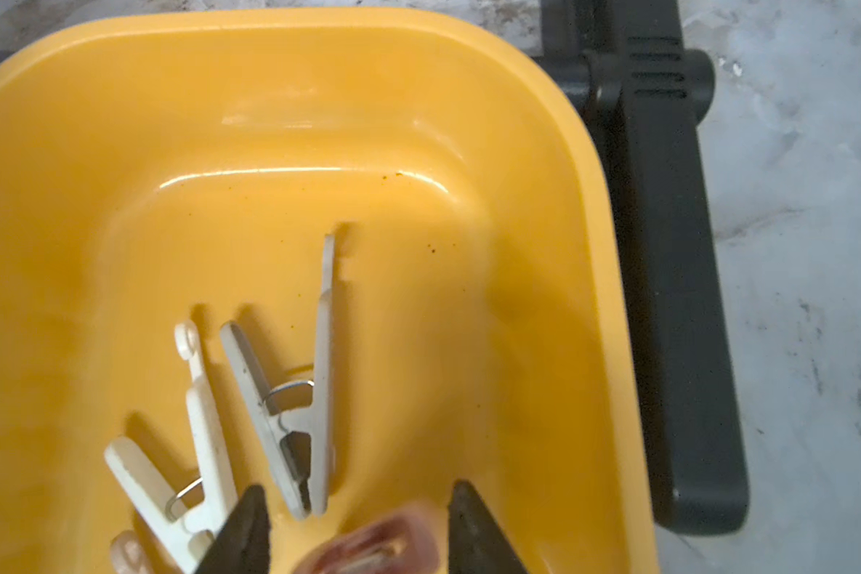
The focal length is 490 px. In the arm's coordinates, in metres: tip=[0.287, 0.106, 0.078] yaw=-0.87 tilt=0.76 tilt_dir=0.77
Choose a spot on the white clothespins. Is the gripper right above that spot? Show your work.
White clothespins: at (322, 357)
Going straight down, the gripper lands at: (375, 468)
Error right in the image ≈ -0.016 m
Error up in the image ≈ 0.031 m
Image right, in the arm's axes = (cos(yaw), sin(yaw)) = (cos(-0.87), sin(-0.87)) = (0.645, -0.764)
Image up, in the arm's axes = (-sin(yaw), cos(yaw)) = (0.764, 0.645)
Move = error right × image right + error up × image up = -0.016 × (0.645, -0.764) + 0.031 × (0.764, 0.645) = (0.013, 0.032) m
Goal = tip + move = (0.287, 0.106) + (0.013, 0.032) = (0.300, 0.138) m
Distance to move = √(0.013² + 0.032²) = 0.035 m
Lined up (within 0.02 m)? 0.035 ≥ 0.02, so no
